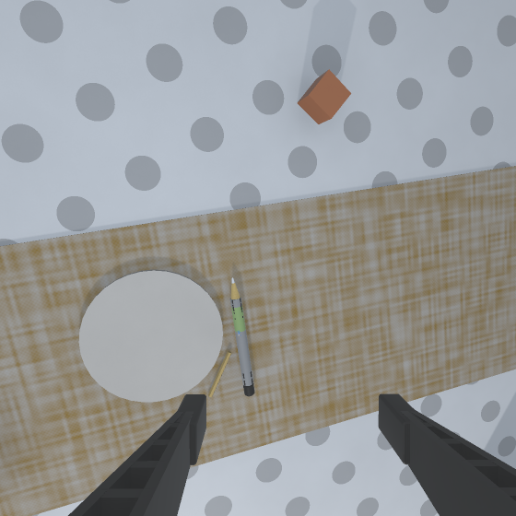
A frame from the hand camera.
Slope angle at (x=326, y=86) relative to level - 0°
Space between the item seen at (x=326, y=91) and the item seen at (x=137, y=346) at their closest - 15 cm
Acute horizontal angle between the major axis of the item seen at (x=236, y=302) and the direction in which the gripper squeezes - 82°
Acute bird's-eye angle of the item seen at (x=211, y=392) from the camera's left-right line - 65°
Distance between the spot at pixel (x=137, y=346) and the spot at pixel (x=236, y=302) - 8 cm
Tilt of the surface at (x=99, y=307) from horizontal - 0°
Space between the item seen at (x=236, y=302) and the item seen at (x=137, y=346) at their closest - 1 cm
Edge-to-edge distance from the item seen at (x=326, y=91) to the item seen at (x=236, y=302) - 13 cm
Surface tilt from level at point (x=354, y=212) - 0°
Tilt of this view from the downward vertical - 17°
